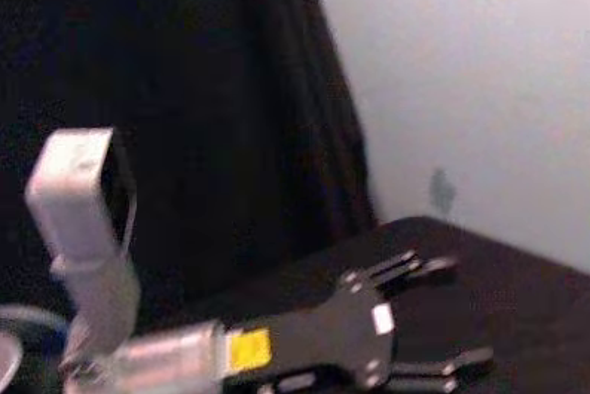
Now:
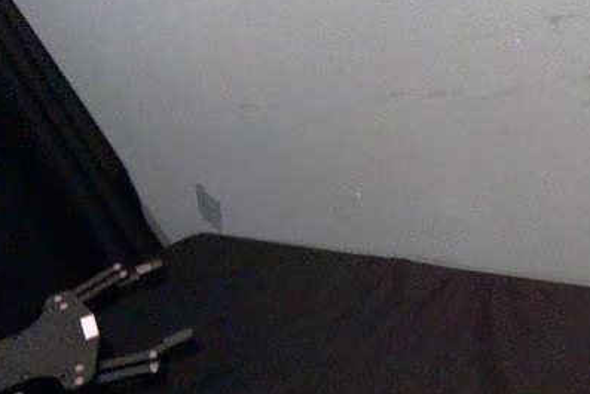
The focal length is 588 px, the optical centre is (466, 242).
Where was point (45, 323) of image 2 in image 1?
[338, 303]
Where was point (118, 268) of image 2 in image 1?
[408, 256]
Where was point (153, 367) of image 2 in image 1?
[449, 386]
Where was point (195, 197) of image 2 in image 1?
[431, 179]
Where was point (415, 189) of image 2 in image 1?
out of view
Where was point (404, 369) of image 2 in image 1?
out of view
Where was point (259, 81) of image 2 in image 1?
[550, 74]
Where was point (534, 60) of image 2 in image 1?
out of view
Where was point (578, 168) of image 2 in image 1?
out of view
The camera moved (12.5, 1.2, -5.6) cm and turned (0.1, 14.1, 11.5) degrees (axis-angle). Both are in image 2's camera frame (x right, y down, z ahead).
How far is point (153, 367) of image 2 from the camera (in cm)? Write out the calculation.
In image 1: (449, 386)
Lens distortion: small
Without the rotation = (449, 386) rotated by (-0.1, -14.1, -11.5) degrees = (332, 407)
Shift in x = 332 − 153 = 179 px
Pixels from centre = 332 − 466 = -134 px
Depth = (focal length × move right − pixels from centre × move ahead) / shift = (588 × 12.5 − (-134) × (-5.6)) / 179 = (7350 − 750.4) / 179 = 6599.6 / 179 = 36.9 cm
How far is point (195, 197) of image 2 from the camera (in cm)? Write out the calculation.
In image 1: (431, 179)
Lens distortion: small
Without the rotation = (431, 179) rotated by (-0.1, -14.1, -11.5) degrees = (269, 201)
Shift in x = 269 − 195 = 74 px
Pixels from centre = 269 − 466 = -197 px
Depth = (focal length × move right − pixels from centre × move ahead) / shift = (588 × 12.5 − (-197) × (-5.6)) / 74 = (7350 − 1103.2) / 74 = 6246.8 / 74 = 84.4 cm
